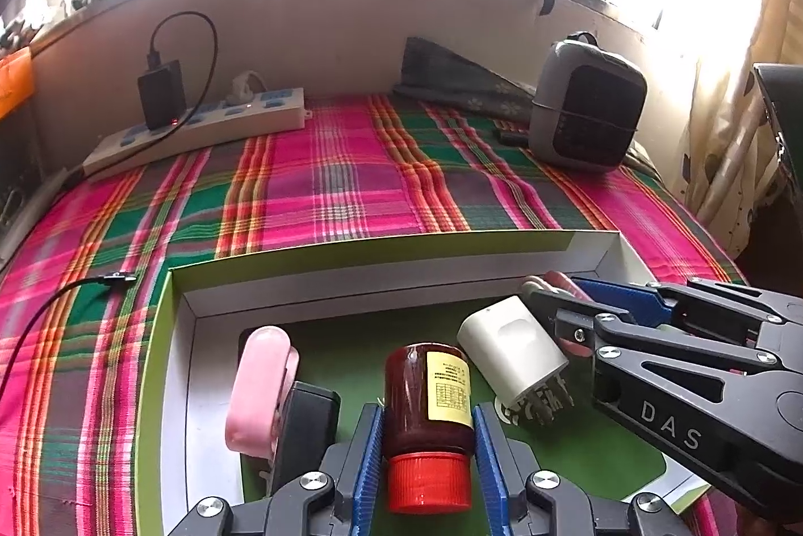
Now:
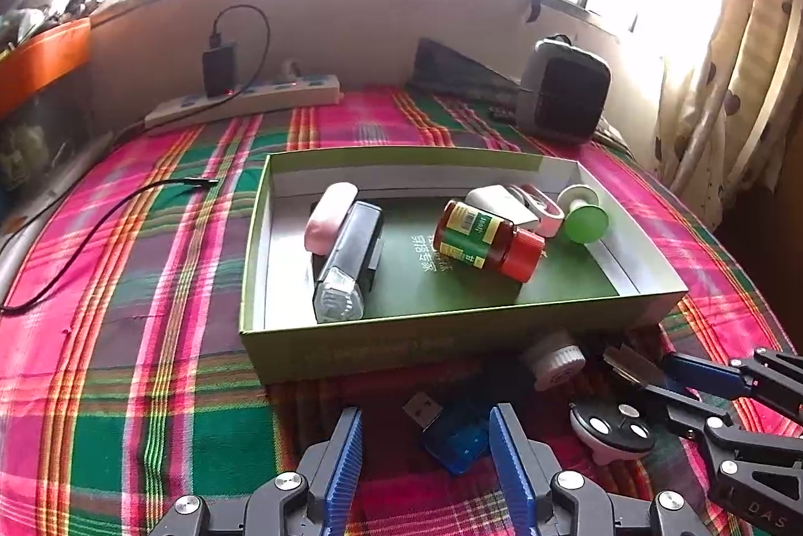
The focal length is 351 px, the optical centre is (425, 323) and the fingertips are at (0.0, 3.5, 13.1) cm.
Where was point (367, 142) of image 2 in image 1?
[329, 197]
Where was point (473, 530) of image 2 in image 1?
out of view
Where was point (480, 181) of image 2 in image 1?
[481, 272]
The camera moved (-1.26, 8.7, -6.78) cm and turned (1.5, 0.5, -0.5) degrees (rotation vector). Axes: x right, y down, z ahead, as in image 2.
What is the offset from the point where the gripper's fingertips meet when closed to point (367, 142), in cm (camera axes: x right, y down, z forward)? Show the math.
In image 1: (329, 197)
Lens distortion: too large to triangulate
Estimated depth: about 29.0 cm
Right of the camera: about -5.3 cm
Down from the camera: about -16.7 cm
From the fingertips = (right, down, depth) - fingertips = (-5.3, -16.7, 29.0) - (0.0, 3.5, 13.1) = (-5.3, -20.2, 15.9) cm
Between the fingers? no
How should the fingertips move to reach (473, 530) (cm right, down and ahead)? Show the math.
In image 1: out of view, so can't triangulate
Estimated depth: about 11.4 cm
Right of the camera: about 1.8 cm
Down from the camera: about 7.7 cm
From the fingertips = (right, down, depth) - fingertips = (1.8, 7.7, 11.4) - (0.0, 3.5, 13.1) = (1.8, 4.2, -1.7) cm
Between the fingers? no
